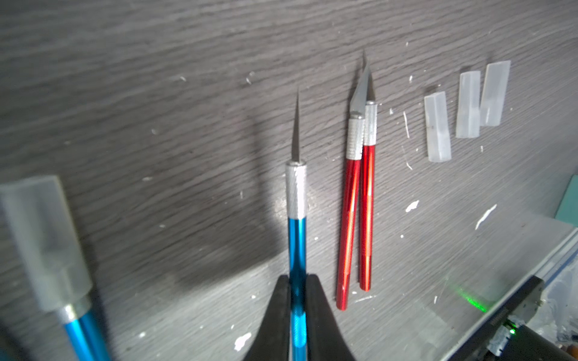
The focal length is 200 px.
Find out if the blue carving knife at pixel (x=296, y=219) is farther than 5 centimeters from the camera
Yes
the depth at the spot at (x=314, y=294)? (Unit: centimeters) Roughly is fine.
~8 centimeters
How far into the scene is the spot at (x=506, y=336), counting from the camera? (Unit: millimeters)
~246 millimeters
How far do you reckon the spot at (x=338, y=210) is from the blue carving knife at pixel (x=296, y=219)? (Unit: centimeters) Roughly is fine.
~5 centimeters
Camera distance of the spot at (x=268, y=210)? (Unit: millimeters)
~100 millimeters
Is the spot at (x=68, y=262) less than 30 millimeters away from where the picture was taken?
No
